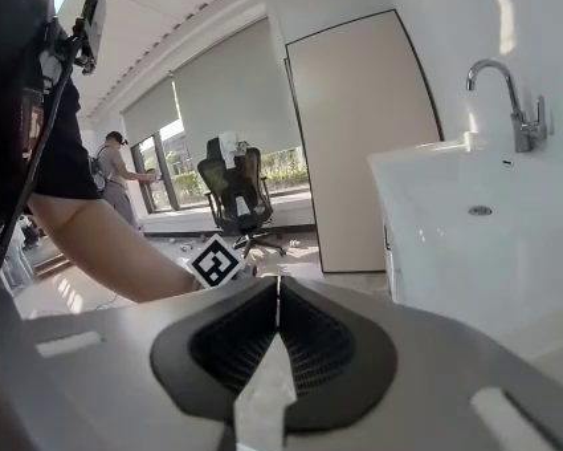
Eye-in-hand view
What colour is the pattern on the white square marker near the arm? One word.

Black

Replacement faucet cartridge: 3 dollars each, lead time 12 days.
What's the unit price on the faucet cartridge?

The faucet cartridge costs 3 dollars each.

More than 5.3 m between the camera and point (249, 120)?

No.

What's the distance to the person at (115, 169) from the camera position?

About 1.88 m.

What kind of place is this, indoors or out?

Indoors, a room with large windows

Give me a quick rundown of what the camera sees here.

A gripper with dark ribbed pads is in the foreground, with a white sink and chrome faucet on the right and someone's bare arm on the left. Behind them are a black office chair, a tall beige panel and windows with blinds partly down. A person in a dark cap stands near the windows.

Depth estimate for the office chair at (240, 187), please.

Its depth is about 1.65 m.

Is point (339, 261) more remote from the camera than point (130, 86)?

No.

